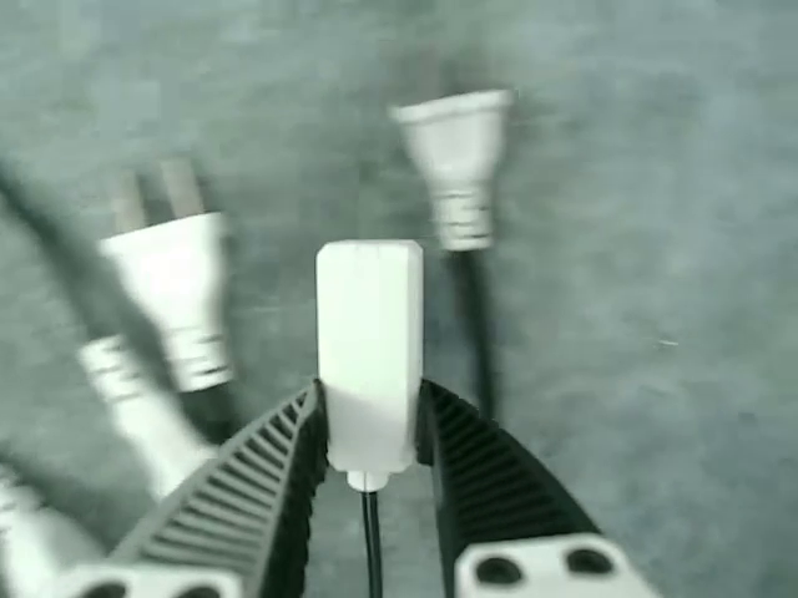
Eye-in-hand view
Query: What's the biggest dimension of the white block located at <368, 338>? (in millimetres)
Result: About 55 mm.
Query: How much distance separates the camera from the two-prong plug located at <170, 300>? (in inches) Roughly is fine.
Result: Approximately 5 in.
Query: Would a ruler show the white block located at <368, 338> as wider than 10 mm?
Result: yes
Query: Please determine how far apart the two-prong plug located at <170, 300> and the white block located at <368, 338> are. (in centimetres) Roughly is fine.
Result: About 5 cm, straight-line.
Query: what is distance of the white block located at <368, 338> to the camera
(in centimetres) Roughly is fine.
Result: 12 cm or so.
